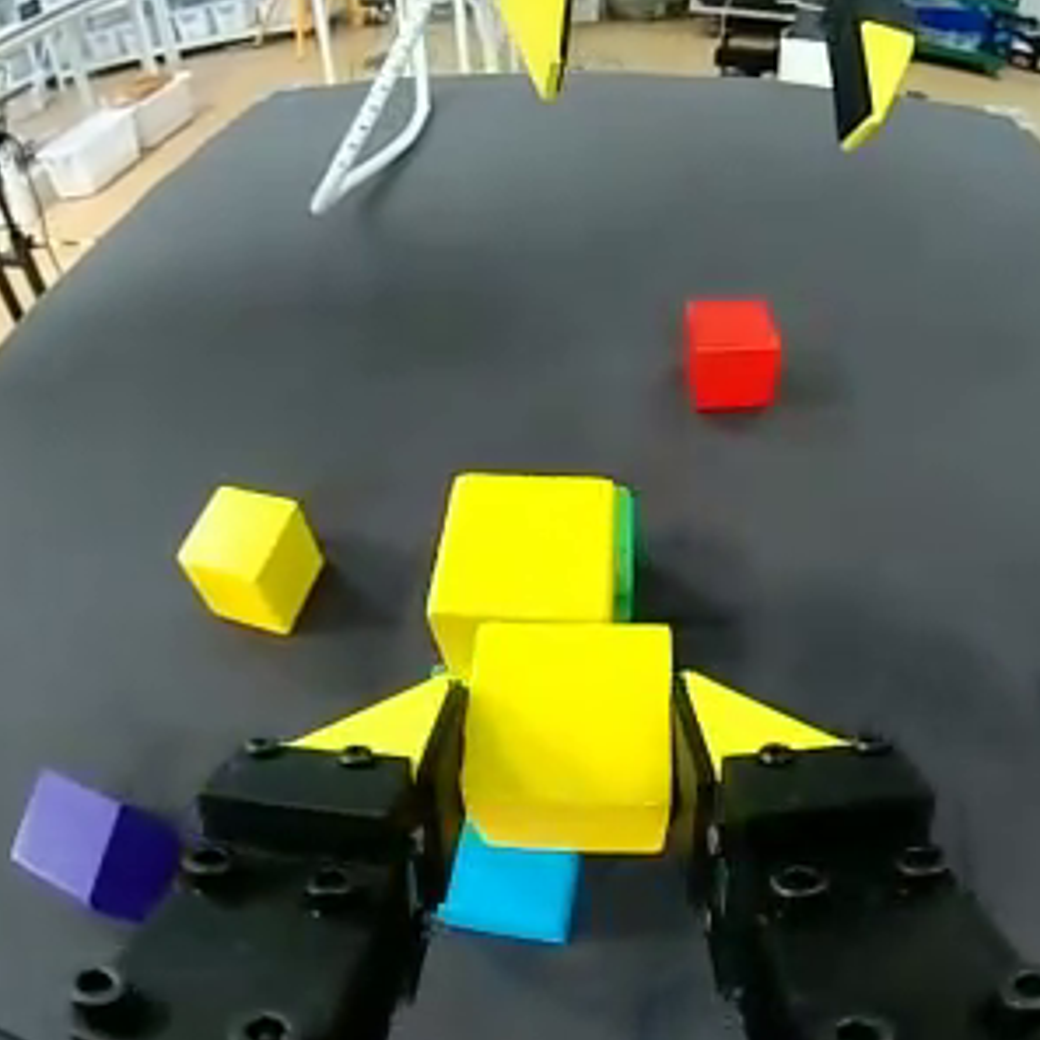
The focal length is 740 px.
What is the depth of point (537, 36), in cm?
17.6
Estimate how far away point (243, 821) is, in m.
0.064
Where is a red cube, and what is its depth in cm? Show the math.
Location: (730, 334)
Opposite edges: (733, 299), (733, 407)
Size in pixels = 407 - 299 = 108 px
Real size ≈ 4.1 cm
Depth = focal length × real size / size in pixels = 740 × 4.1 / 108 = 28.1 cm
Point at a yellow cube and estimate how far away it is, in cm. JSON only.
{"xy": [246, 555], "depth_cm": 19.2}
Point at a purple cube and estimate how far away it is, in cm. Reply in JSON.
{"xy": [92, 845], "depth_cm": 12.4}
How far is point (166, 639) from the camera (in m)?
0.202
